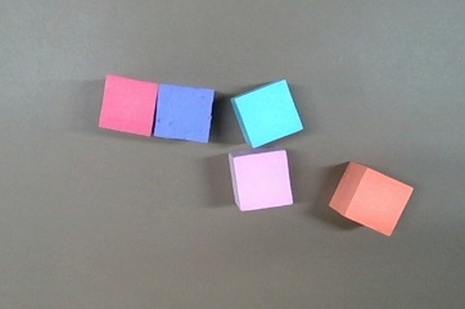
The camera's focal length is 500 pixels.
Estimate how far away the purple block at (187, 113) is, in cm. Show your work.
True span: about 6.0 cm
Endpoints: (157, 110), (210, 116)
Span in the image = sqrt((210 - 157)^2 + (116 - 110)^2) = 53 px
Distance = focal length * true span / span in the image = 500 * 6.0 / 53 = 56.6 cm
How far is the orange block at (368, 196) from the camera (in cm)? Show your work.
True span: about 7.7 cm
Endpoints: (339, 182), (401, 213)
Span in the image = sqrt((401 - 339)^2 + (213 - 182)^2) = 69 px
Distance = focal length * true span / span in the image = 500 * 7.7 / 69 = 55.8 cm
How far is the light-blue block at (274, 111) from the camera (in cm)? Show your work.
True span: about 6.2 cm
Endpoints: (240, 124), (293, 104)
Span in the image = sqrt((293 - 240)^2 + (124 - 104)^2) = 57 px
Distance = focal length * true span / span in the image = 500 * 6.2 / 57 = 54.4 cm
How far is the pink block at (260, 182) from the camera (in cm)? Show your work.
True span: about 6.6 cm
Endpoints: (257, 151), (264, 208)
Span in the image = sqrt((264 - 257)^2 + (208 - 151)^2) = 57 px
Distance = focal length * true span / span in the image = 500 * 6.6 / 57 = 57.9 cm
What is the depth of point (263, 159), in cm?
55.8
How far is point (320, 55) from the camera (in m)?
0.597
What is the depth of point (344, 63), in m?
0.599
